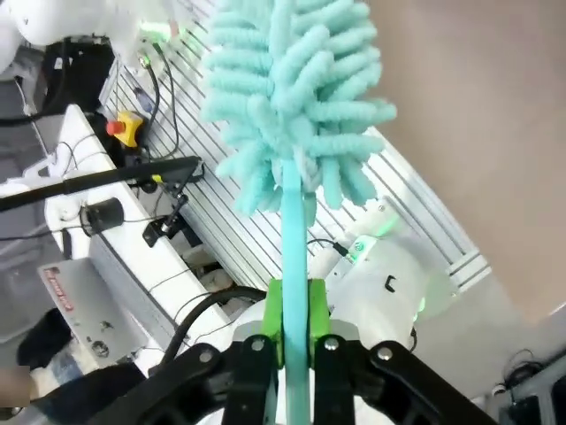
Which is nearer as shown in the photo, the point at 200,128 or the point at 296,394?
the point at 296,394

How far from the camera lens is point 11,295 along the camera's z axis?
250.4cm

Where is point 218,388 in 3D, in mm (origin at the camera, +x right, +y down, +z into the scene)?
(-20, 54, 91)

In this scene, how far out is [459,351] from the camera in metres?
1.23

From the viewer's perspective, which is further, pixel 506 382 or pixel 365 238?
pixel 506 382

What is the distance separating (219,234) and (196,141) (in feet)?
0.75

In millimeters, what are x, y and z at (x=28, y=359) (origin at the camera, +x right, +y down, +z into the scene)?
(-1257, 693, 1104)

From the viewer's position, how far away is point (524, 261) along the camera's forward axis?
0.33m

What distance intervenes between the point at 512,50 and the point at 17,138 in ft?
13.68

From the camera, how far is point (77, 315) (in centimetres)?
73.2

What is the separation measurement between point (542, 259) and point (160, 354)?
3.215 feet

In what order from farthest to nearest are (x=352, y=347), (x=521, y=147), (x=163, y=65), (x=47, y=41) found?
(x=163, y=65) > (x=47, y=41) > (x=521, y=147) > (x=352, y=347)

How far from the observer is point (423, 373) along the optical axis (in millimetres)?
84

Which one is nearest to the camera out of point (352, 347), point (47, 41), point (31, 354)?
point (352, 347)

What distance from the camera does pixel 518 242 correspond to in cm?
33.2

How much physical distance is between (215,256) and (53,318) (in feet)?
3.89

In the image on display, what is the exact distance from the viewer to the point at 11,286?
98.66 inches

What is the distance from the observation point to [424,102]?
0.35 m

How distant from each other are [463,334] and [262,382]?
4.804 feet

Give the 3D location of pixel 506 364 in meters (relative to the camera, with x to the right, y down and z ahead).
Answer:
(1.045, 0.676, 1.122)

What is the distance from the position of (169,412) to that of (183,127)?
739 millimetres

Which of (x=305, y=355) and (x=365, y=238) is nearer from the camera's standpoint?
(x=305, y=355)

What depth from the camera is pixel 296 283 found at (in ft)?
0.36
